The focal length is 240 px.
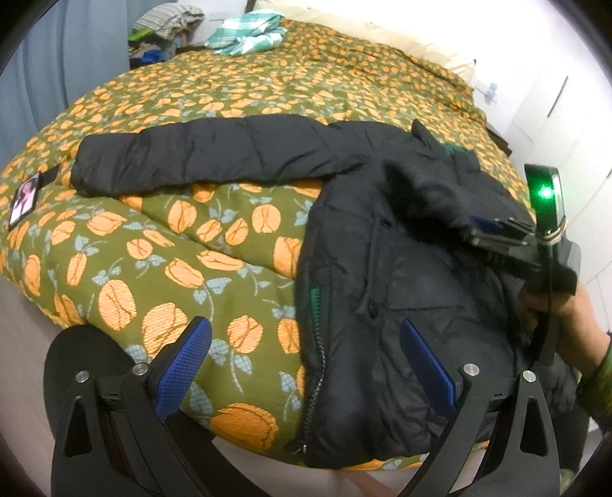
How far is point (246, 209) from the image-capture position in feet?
0.84

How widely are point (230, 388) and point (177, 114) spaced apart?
1.617 feet

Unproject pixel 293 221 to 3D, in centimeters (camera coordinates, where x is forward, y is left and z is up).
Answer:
(26.1, 1.2, 3.5)

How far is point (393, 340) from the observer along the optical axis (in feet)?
0.55

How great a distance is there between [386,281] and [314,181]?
17.4 cm

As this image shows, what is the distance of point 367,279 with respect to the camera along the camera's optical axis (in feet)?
0.66

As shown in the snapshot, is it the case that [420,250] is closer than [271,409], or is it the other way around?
[271,409]

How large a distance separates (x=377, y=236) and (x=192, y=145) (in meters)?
0.27

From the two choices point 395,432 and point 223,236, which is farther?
point 223,236

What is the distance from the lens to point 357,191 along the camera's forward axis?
27.8 cm

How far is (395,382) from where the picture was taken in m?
0.15

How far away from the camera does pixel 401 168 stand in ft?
0.82

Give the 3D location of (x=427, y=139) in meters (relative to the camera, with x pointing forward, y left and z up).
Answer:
(0.428, -0.275, 0.254)

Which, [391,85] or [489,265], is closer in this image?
[489,265]

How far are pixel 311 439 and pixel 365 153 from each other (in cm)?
37.1

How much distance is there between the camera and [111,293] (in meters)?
0.13

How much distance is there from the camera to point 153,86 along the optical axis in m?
0.47

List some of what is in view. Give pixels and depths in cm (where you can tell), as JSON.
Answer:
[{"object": "black puffer jacket", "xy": [382, 305], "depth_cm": 18.7}, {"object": "green-checked cloth", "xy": [248, 34]}, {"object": "bed", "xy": [236, 114]}]
